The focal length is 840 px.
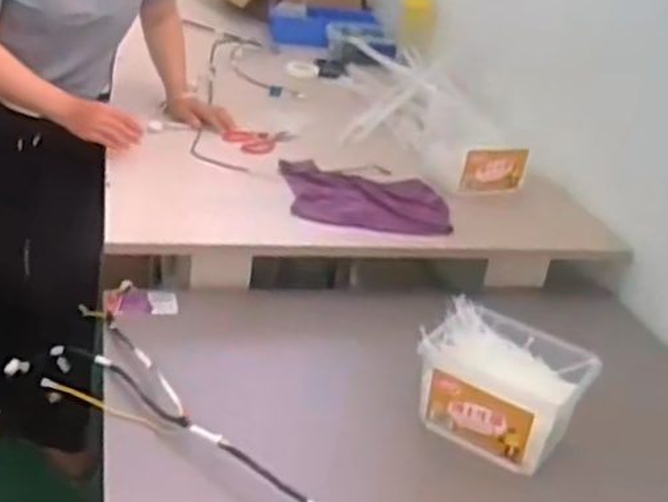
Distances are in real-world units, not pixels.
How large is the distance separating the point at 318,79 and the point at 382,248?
80.0cm

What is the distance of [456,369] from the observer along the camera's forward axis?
3.399 feet

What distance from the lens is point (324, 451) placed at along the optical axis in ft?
3.80

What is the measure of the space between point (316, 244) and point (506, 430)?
446 millimetres

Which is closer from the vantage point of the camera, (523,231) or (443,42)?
(523,231)

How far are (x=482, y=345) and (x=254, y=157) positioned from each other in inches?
25.19

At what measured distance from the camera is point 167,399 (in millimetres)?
1026

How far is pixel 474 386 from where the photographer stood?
101.3 centimetres

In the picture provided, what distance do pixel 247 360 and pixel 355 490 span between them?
0.808 ft

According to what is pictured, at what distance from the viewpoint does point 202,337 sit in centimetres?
122.6

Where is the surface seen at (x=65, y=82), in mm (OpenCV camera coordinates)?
(-484, -304, 1491)

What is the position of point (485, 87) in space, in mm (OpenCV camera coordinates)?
(315, -340, 1743)

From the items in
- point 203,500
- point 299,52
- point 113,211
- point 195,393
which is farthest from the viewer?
point 299,52

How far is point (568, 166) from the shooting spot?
153.1cm

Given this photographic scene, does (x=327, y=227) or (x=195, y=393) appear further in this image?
(x=327, y=227)

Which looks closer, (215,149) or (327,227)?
(327,227)

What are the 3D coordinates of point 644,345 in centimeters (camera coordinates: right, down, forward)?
(45.7, 13.9, 124.4)

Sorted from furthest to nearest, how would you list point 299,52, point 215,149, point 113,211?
1. point 299,52
2. point 215,149
3. point 113,211

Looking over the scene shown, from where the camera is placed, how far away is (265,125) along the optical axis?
5.577 feet

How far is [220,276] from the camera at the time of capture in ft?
4.30

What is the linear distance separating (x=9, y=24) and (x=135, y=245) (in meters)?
0.51

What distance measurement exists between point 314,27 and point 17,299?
3.509ft

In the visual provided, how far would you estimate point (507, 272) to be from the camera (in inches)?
56.49
